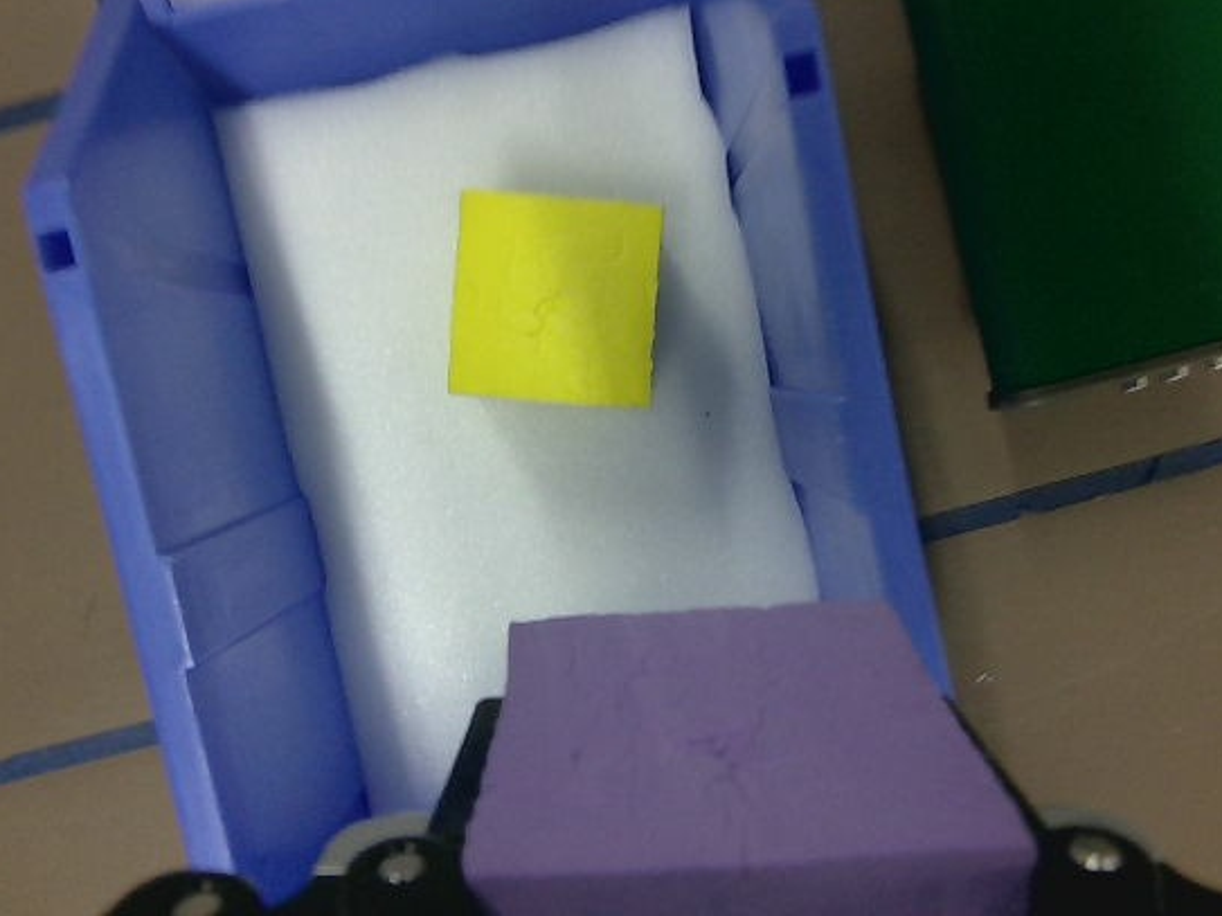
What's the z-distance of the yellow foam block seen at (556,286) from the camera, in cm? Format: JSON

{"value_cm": 31.1}

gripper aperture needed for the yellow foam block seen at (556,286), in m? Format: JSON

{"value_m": 0.061}

